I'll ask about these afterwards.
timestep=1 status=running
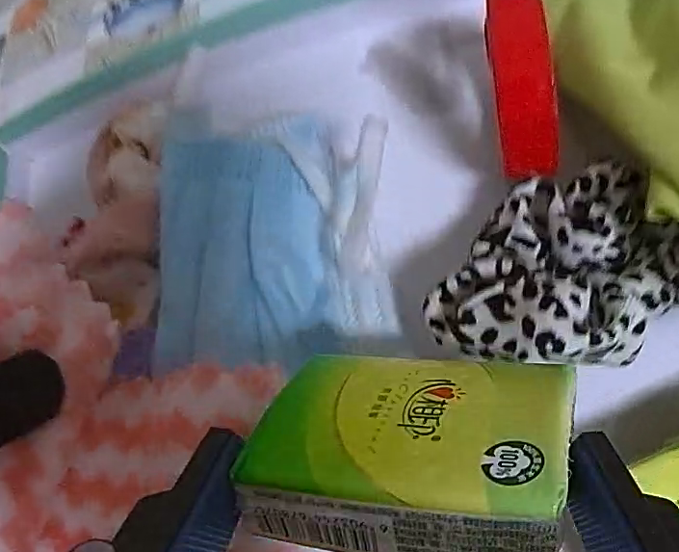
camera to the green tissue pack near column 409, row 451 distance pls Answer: 101 mm
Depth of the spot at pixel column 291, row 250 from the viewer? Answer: 164 mm
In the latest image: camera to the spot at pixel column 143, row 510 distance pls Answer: 89 mm
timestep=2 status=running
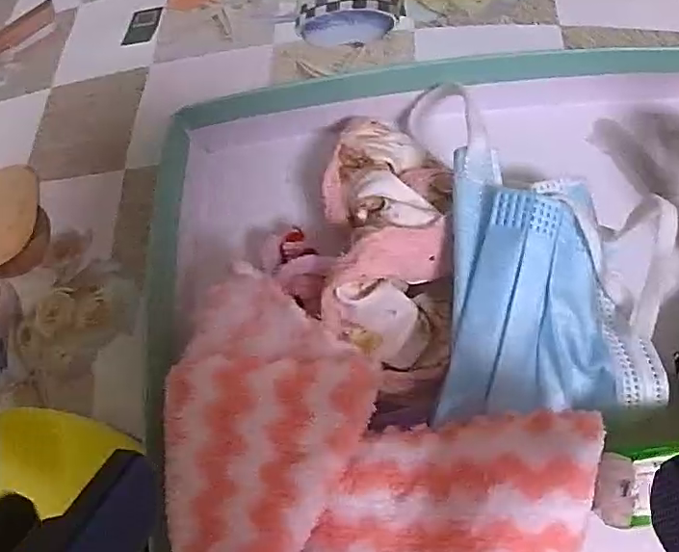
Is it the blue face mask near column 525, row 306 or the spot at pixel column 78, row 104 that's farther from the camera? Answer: the spot at pixel column 78, row 104
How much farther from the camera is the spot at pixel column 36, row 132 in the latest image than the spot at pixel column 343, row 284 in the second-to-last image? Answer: 116 mm
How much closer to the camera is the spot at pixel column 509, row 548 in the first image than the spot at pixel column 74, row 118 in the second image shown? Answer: 186 mm
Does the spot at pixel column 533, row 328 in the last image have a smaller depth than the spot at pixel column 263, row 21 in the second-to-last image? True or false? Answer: true
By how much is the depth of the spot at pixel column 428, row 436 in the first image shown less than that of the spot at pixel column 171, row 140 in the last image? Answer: 115 mm
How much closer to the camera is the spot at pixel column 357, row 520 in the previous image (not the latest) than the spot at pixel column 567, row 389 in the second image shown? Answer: 65 mm
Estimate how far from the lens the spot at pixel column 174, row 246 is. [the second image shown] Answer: 214 mm
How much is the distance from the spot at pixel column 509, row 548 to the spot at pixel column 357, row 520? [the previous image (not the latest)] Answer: 27 mm
